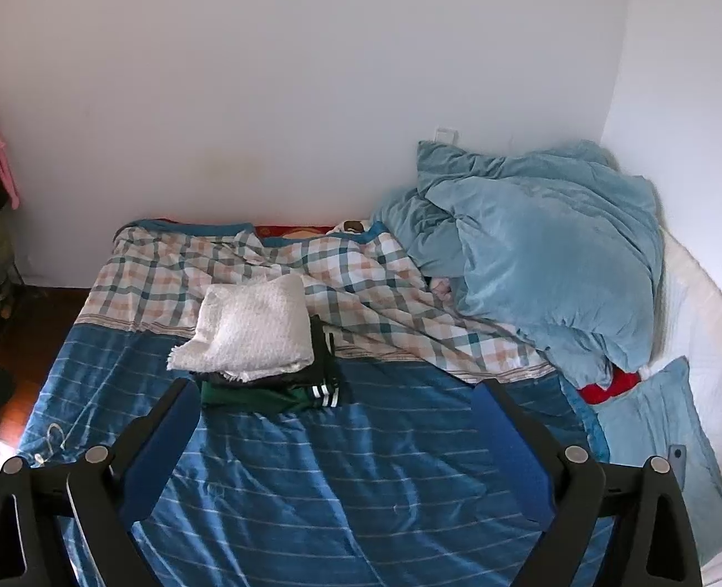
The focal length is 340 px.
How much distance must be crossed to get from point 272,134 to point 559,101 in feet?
4.091

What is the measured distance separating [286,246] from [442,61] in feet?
3.020

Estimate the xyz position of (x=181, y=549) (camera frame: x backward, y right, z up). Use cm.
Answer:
(-47.1, -34.5, -52.9)

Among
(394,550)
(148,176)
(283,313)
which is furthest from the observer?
(148,176)

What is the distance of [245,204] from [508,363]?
3.730 ft

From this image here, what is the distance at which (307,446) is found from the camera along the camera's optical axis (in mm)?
728

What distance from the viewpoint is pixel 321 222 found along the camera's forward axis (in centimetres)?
140.3

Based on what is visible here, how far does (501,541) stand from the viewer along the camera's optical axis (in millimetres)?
595

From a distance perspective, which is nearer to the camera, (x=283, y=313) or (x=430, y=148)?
(x=283, y=313)

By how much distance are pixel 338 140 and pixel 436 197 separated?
1.404 ft

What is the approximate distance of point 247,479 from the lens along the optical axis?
2.088 ft

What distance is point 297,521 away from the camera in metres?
0.600

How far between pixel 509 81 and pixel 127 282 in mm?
1595

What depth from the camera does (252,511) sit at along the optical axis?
58.6 cm

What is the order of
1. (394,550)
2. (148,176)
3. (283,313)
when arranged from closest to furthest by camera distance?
(394,550) → (283,313) → (148,176)

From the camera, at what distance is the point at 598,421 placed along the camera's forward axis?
2.670ft

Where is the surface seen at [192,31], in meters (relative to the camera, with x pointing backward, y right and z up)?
(-0.803, -0.564, 0.901)

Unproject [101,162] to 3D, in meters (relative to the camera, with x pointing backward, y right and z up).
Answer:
(-1.031, -1.067, 0.535)

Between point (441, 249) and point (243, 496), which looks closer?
point (243, 496)

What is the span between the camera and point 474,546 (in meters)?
0.586

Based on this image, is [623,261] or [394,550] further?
[623,261]

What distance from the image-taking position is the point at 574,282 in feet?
2.811

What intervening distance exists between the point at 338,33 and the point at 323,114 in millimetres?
318
